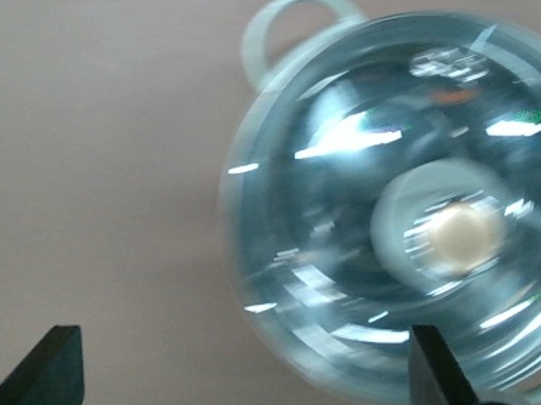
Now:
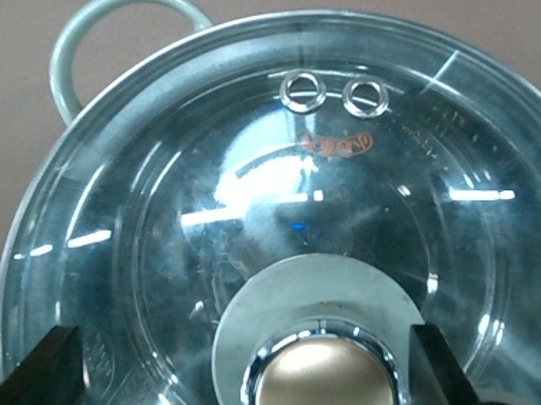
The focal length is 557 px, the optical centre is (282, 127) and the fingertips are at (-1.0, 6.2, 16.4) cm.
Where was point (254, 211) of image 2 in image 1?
[400, 135]
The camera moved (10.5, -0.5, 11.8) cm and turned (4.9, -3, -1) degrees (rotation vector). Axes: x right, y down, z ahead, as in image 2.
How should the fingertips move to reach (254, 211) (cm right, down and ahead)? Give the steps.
Match in image 1: (400, 135)
Lens distortion: small
Corrected for the turn = (400, 135) rotated by (-4.9, 3, 1) degrees = (431, 186)
Shift in x = 431 - 254 = 177 px
Pixels from centre = 431 - 282 = 149 px
Depth = (focal length * move right - pixels from centre * move ahead) / shift = (557 * 10.5 - 149 * 11.8) / 177 = (5848.5 - 1758.2) / 177 = 4090.3 / 177 = 23.1 cm
Right of the camera = (x - centre x) * depth / focal length = (254 - 282) * 23.1 / 557 = -1.2 cm
Down from the camera = (y - centre y) * depth / focal length = (211 - 127) * 23.1 / 557 = 3.5 cm
Offset = (right, down, depth) - fingertips = (-1.2, 3.5, 23.1) - (-1.0, 6.2, 16.4) = (-0.2, -2.7, 6.7) cm
Between the fingers? no
